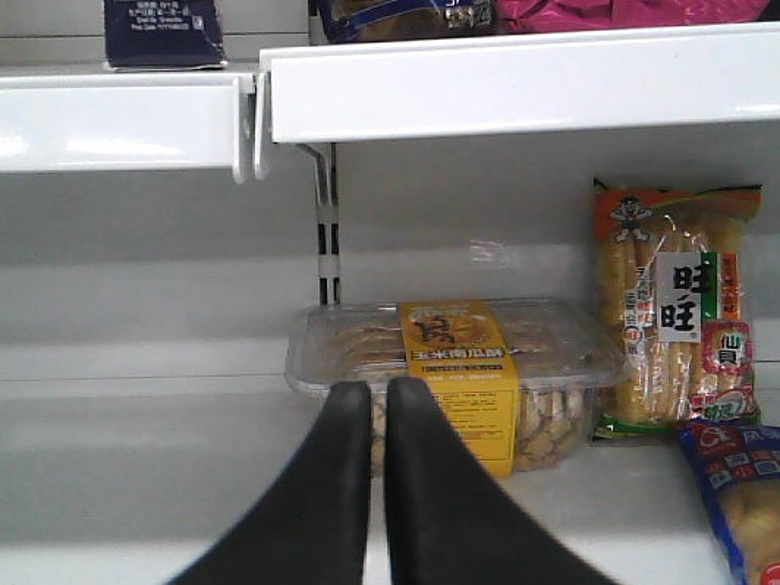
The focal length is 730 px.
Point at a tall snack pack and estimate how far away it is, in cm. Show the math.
Position in the image: (670, 274)
Endpoints: (675, 426), (676, 191)
Size in the image = √((676 − 675)² + (426 − 191)²) = 235 px
True size ≈ 18.0 cm
Depth = focal length × true size / size in the image = 730 × 18.0 / 235 = 55.9 cm
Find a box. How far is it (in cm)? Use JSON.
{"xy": [562, 357], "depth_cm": 51.0}
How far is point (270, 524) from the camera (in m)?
0.076
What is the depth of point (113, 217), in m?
0.615
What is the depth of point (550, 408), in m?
0.498
